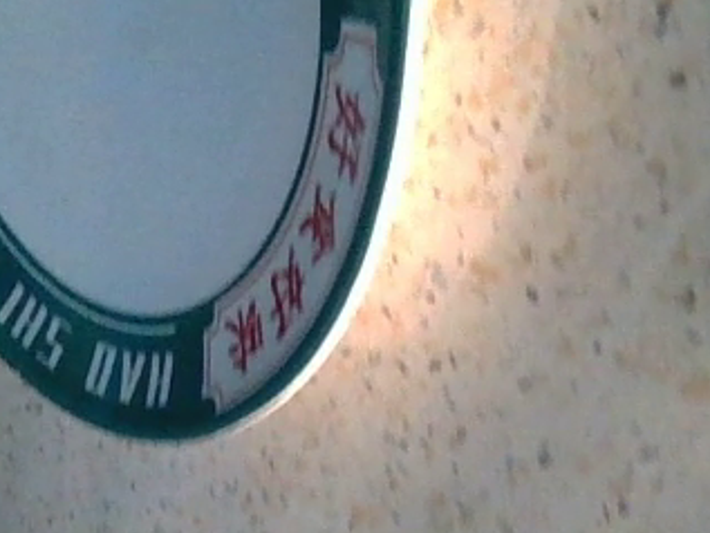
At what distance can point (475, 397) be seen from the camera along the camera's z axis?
145 mm

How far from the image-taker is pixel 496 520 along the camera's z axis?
0.487 ft

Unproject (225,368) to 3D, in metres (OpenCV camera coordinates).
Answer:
(-0.024, 0.019, 0.162)

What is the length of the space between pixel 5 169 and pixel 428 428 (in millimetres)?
125

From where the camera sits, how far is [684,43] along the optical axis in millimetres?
110

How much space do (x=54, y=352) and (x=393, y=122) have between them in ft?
0.39

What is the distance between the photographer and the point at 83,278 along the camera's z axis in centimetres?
19.9

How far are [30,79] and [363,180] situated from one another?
0.11 metres

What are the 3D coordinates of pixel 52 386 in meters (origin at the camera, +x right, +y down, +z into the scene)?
(-0.070, 0.028, 0.200)

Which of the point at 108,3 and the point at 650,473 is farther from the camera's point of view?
the point at 108,3

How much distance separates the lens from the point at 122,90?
184 millimetres

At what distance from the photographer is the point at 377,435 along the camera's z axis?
162mm

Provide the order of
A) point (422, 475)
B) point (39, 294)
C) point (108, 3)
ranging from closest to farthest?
point (422, 475), point (108, 3), point (39, 294)

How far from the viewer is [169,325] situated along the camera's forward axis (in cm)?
18.0

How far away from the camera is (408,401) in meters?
0.15

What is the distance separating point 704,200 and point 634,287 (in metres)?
0.01

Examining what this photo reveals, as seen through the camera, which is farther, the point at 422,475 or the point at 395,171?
the point at 422,475

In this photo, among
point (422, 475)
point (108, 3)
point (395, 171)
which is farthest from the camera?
point (108, 3)

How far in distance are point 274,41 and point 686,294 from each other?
0.255 feet

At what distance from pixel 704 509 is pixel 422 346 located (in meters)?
0.05

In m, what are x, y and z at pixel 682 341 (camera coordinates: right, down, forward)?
(0.044, 0.010, 0.119)

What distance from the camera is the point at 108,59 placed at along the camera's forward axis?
0.18 metres

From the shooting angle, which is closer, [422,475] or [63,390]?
[422,475]
